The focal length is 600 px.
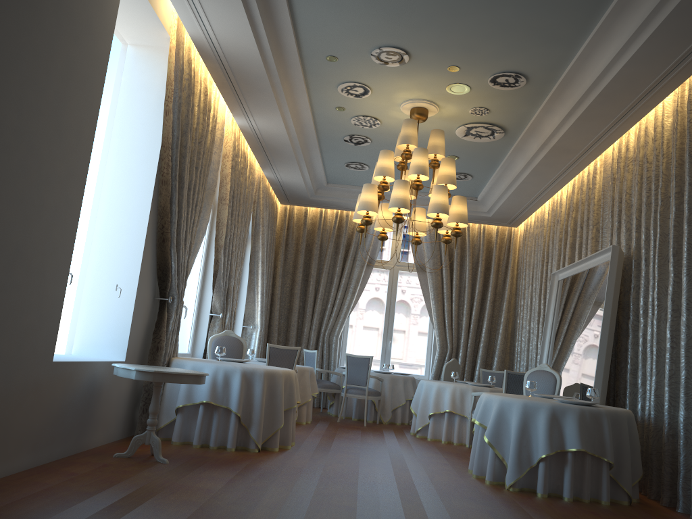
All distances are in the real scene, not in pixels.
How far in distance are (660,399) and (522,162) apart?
417 cm

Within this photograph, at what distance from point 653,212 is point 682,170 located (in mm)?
600

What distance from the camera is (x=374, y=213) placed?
7334 mm

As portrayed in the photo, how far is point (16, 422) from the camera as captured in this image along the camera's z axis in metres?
4.09

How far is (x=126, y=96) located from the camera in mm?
6286

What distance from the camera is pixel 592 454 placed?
17.8 feet

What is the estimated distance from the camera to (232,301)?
356 inches

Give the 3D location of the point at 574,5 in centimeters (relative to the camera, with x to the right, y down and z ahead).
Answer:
(202, -225, 531)

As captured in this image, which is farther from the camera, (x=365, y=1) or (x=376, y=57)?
(x=376, y=57)

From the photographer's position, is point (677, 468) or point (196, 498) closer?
point (196, 498)

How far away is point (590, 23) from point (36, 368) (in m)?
5.52

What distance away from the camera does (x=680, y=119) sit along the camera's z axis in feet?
20.2

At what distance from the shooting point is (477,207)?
11688 millimetres

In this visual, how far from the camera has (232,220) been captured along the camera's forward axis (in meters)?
8.81

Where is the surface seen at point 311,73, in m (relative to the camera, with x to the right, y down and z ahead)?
(-0.42, -2.22, 7.15)

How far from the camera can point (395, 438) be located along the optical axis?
8348 millimetres

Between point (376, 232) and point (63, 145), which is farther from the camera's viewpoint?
point (376, 232)

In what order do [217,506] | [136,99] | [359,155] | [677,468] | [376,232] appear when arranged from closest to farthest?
[217,506], [677,468], [136,99], [359,155], [376,232]

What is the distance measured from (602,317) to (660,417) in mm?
1343

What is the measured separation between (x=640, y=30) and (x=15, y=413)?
582 cm

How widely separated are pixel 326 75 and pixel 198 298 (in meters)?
3.68

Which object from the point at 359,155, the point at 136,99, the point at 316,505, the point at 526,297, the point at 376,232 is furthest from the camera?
the point at 376,232

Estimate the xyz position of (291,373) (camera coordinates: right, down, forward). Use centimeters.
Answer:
(-60, 126, 661)
